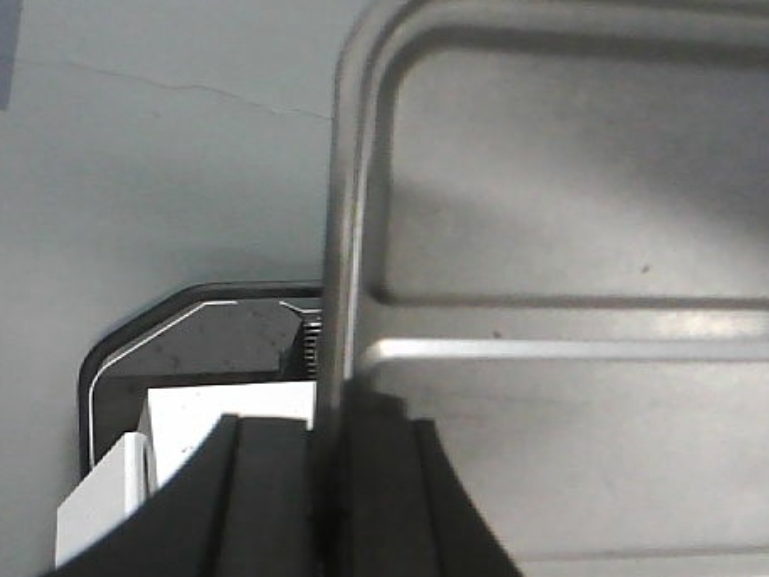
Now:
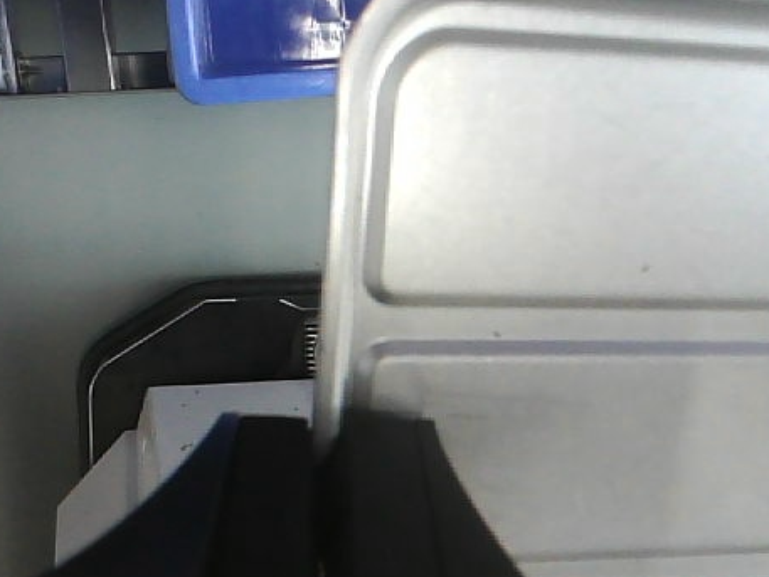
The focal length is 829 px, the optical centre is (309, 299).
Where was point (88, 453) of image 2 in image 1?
[88, 455]
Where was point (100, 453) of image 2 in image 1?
[100, 455]
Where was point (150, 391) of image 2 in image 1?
[150, 393]
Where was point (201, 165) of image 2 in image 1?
[209, 166]
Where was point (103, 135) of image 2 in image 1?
[111, 134]
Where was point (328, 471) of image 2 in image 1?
on the gripper
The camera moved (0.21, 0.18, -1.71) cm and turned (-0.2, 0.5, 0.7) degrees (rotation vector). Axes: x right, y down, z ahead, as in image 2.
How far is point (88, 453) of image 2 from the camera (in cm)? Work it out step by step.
Match in image 1: (88, 455)
Lens distortion: small
Without the rotation = (88, 455) rotated by (0.2, -0.5, -0.7) degrees = (82, 455)
Disparity in x = 82 - 88 = -6 px, too small to triangulate
Depth by eye ≈ 91.2 cm
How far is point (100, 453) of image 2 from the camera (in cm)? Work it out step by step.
Match in image 1: (100, 455)
Lens distortion: small
Without the rotation = (100, 455) rotated by (0.2, -0.5, -0.7) degrees = (94, 455)
Disparity in x = 94 - 100 = -6 px, too small to triangulate
Depth by eye ≈ 91.8 cm
